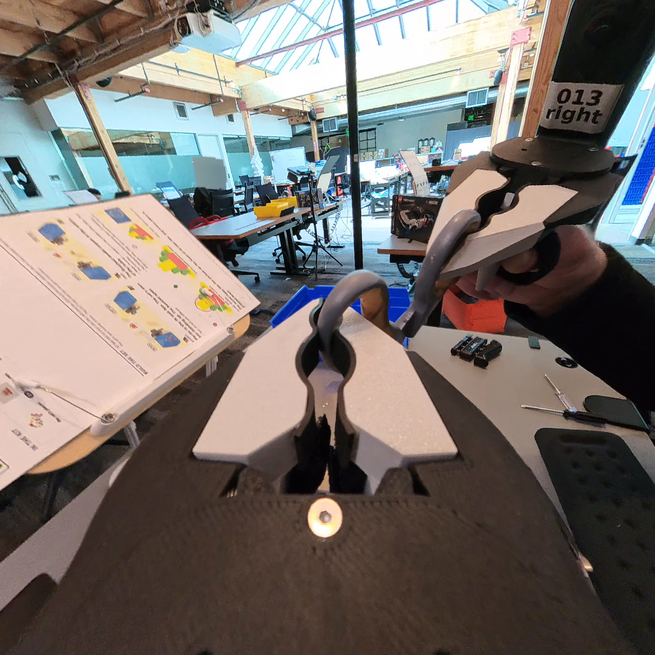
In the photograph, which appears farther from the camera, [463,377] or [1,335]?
[463,377]

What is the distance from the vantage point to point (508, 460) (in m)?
0.062

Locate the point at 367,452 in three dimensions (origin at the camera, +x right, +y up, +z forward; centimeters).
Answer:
(1.0, -3.1, 6.8)

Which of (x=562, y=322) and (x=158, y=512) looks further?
(x=562, y=322)

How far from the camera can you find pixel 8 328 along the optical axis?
0.983ft

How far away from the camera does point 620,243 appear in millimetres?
3245

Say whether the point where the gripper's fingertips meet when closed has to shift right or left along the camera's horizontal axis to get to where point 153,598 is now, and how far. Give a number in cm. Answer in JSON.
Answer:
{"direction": "left", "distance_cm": 2.6}

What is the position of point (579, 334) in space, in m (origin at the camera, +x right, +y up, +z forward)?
(0.220, -0.006, 0.240)

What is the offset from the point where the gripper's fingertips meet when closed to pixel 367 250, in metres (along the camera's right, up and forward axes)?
(0.586, 1.109, 3.864)

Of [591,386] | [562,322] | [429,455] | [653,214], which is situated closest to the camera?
[429,455]

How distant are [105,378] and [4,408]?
0.263 ft

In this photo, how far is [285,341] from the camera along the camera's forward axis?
3.92 inches

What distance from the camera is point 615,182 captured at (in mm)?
165

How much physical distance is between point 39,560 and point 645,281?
70.7 centimetres

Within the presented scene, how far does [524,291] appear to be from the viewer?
225 millimetres

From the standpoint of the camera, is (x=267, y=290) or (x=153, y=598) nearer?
(x=153, y=598)

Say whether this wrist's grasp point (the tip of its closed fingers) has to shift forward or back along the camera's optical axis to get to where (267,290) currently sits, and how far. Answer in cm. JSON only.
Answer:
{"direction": "forward", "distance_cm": 293.9}

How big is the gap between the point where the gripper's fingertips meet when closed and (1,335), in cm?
37.7

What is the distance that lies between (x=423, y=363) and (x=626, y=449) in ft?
1.570

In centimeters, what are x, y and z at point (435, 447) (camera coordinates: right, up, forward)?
(2.5, -2.8, 6.5)

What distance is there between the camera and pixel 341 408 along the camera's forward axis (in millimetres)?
75

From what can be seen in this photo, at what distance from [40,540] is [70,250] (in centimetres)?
38.9

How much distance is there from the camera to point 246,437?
0.067 m

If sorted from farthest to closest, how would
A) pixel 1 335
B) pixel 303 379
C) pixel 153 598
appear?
pixel 1 335 > pixel 303 379 > pixel 153 598

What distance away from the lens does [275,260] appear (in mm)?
4088

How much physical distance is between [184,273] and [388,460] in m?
0.490

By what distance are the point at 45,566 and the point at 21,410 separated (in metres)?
0.224
